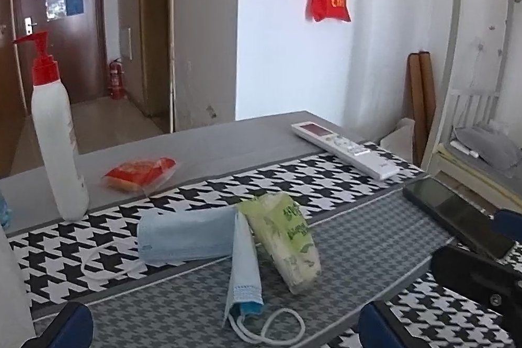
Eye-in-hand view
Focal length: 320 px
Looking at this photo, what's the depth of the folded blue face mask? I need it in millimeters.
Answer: 219 mm
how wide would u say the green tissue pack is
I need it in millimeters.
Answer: 39 mm
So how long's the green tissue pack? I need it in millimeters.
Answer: 79 mm
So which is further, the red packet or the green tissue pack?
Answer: the red packet
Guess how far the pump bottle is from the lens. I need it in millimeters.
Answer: 272 mm
